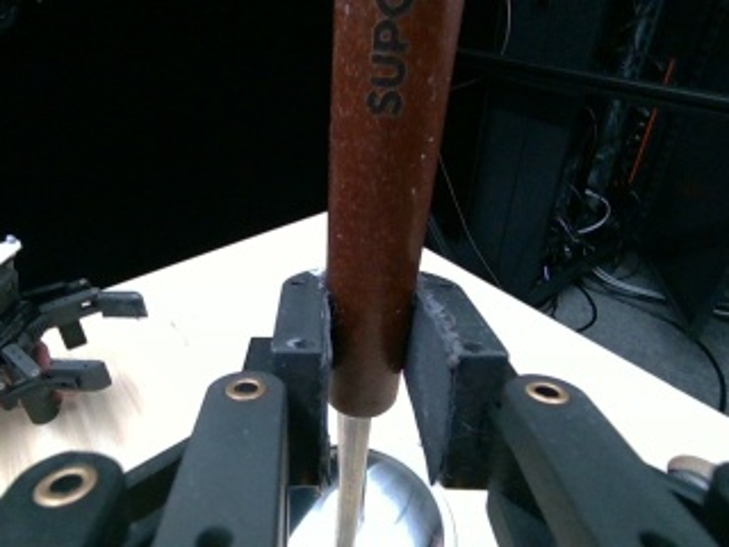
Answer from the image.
Prompt: Compare the spot at (668,121) with the spot at (347,126): which one is closer to the camera?
Response: the spot at (347,126)

Prompt: How far do you reckon the spot at (105,183) is from the spot at (17,206)?
Response: around 170mm

Prompt: What's the depth to the spot at (105,183)?
Response: around 982mm

Prompt: Camera distance of the spot at (682,349)?
Response: around 1594mm

Prompt: does the spot at (313,137) sit further than 600mm away from the lens
Answer yes or no.
Response: yes

Prompt: How far is the spot at (668,121) from the spot at (347,126)?
Response: around 1945mm

Prompt: Checking: how far is the spot at (210,165) from the spot at (682,349)?
Response: around 1482mm

Prompt: Can you tell how far the spot at (17,206) is from the camera?
Response: around 881mm

